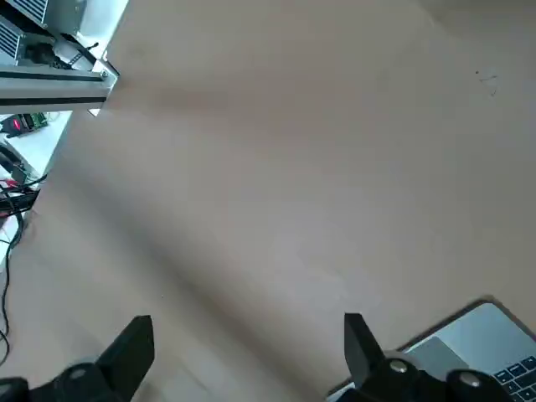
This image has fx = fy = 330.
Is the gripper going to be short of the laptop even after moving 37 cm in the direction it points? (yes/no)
No

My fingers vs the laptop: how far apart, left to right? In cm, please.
28.7 cm to the right

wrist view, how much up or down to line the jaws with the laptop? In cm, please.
15.4 cm down

